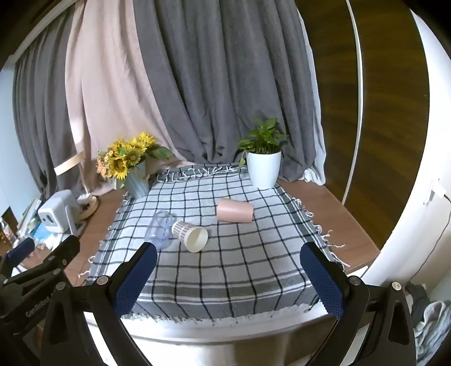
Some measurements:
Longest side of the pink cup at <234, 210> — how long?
In the real world, the longest dimension of the pink cup at <234, 210> is about 10.8 cm.
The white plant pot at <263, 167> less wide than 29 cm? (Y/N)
Y
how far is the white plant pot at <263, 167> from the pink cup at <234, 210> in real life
The white plant pot at <263, 167> lies at a distance from the pink cup at <234, 210> of about 22.4 cm.
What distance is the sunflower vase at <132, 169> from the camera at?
The distance between the camera and the sunflower vase at <132, 169> comes out to 62.2 cm.
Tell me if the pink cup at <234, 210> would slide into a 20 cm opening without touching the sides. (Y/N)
Y
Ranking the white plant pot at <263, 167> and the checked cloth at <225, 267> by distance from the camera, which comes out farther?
Between the white plant pot at <263, 167> and the checked cloth at <225, 267>, the more distant from the lens is the white plant pot.
